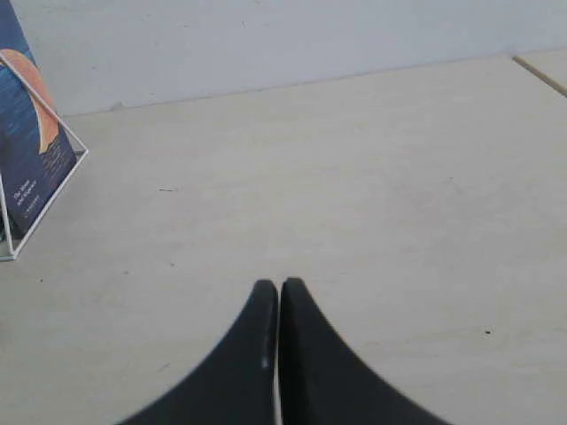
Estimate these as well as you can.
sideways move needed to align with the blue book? Roughly 25.0 centimeters to the left.
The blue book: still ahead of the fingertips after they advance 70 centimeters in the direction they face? No
